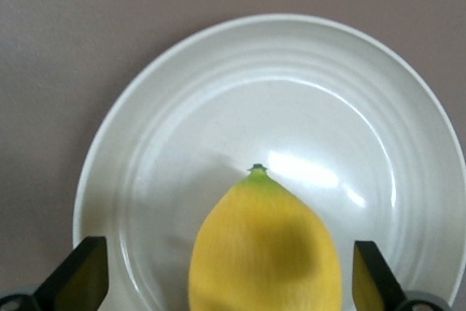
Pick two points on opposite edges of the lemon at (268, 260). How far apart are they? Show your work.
Real size ≈ 6.1 cm
Edge pixels: (191, 260), (338, 260)
Size in the image = 338 − 191 = 147 px
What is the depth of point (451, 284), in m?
0.22
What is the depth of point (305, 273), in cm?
16.0
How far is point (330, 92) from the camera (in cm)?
22.5
